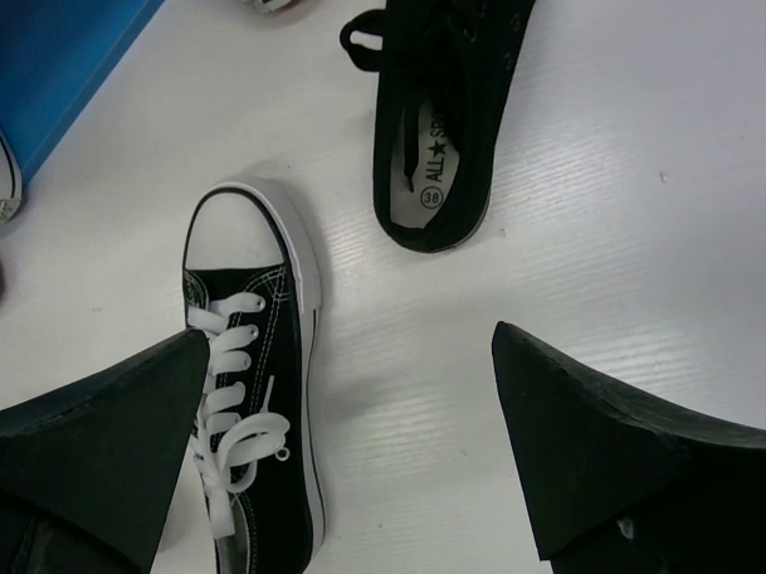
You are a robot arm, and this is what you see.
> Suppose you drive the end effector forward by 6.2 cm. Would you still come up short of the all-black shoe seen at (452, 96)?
Yes.
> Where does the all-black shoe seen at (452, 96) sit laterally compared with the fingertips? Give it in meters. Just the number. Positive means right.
0.048
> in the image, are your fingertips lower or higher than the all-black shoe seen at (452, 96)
Lower.
